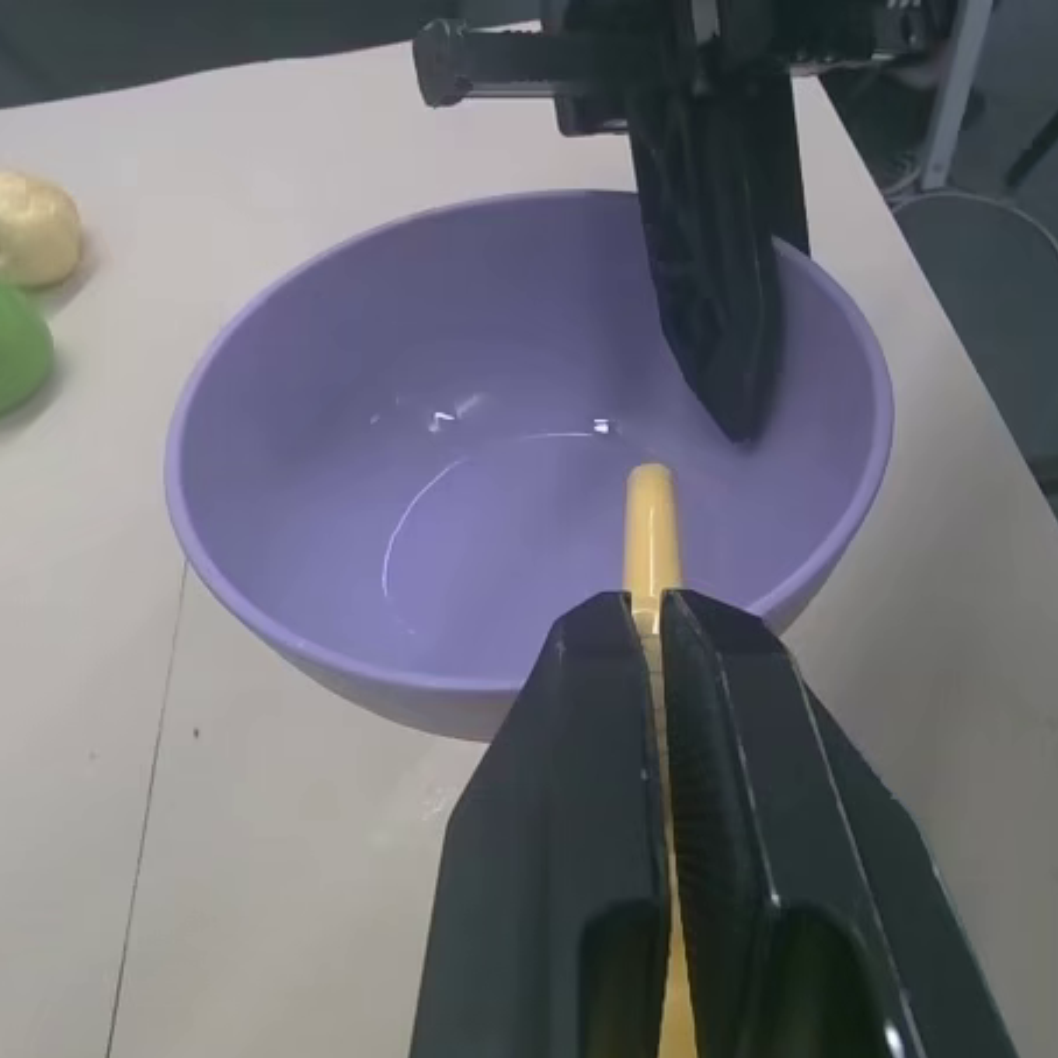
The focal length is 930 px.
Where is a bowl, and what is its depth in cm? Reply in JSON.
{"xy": [411, 436], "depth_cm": 21.5}
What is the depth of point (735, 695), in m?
0.072
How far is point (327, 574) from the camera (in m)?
0.191
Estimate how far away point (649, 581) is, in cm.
11.7
